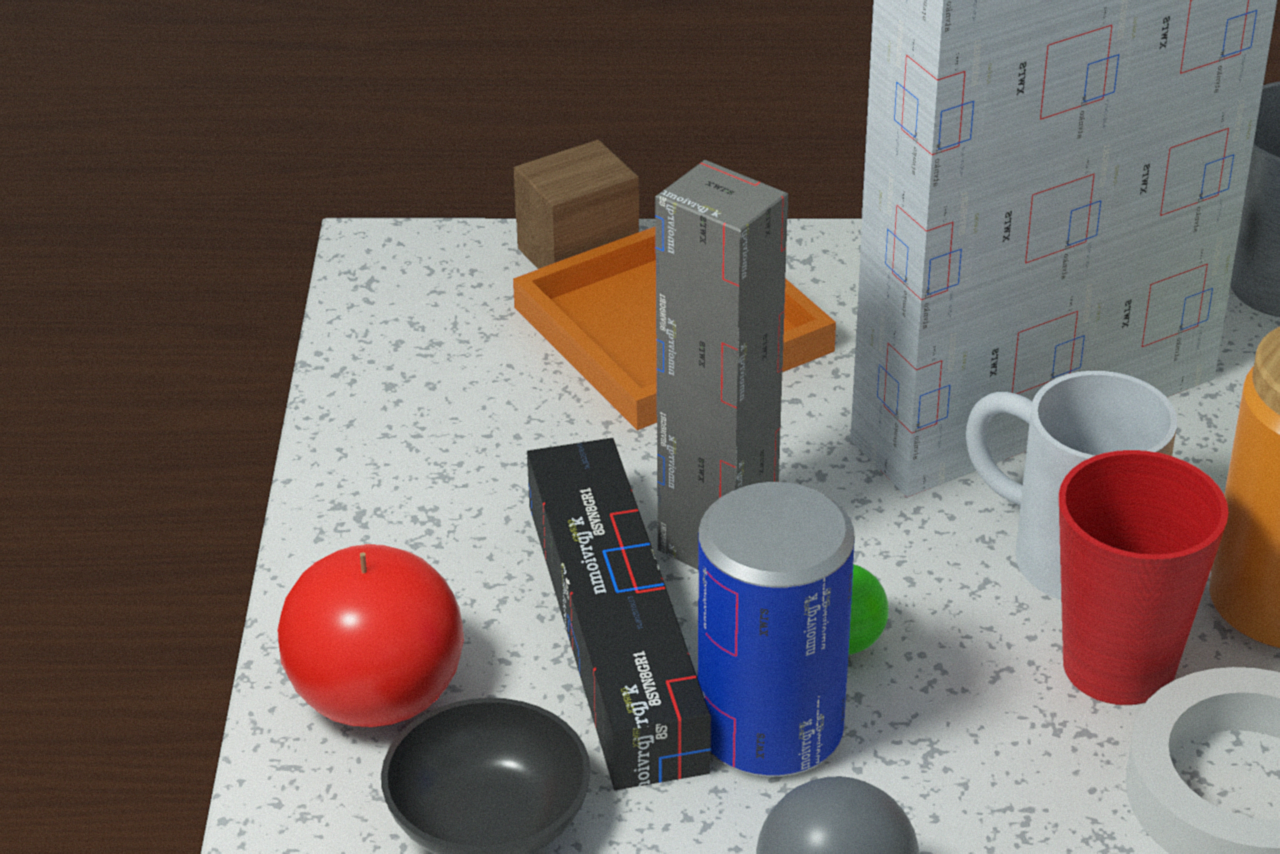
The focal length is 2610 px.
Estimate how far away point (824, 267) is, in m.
1.458
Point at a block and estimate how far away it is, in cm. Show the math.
Location: (574, 203)
Edges: (516, 221), (638, 180)
Size in the image = √((638 - 516)² + (221 - 180)²) = 129 px
Physical size ≈ 7.4 cm
Depth = focal length · physical size / size in the image = 2610 · 7.4 / 129 = 149.7 cm
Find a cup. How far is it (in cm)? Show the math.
Location: (1129, 592)
Edges: (1141, 450), (1148, 698)
Size in the image = √((1148 - 1141)² + (698 - 450)²) = 248 px
Physical size ≈ 11.3 cm
Depth = focal length · physical size / size in the image = 2610 · 11.3 / 248 = 118.9 cm
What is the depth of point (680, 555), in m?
1.265
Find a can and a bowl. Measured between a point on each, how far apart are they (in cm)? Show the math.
Can: at (774, 626), depth ≈ 109.4 cm
Bowl: at (486, 777), depth ≈ 115.3 cm
Difference in the image plane ≈ 14.3 cm
Depth difference = 115.3 - 109.4 = 5.9 cm
Straight-line distance = √(difference in the image plane² + depth difference²) = √(14.3² + 5.9²) = 15.5 cm
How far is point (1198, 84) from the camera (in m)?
1.239
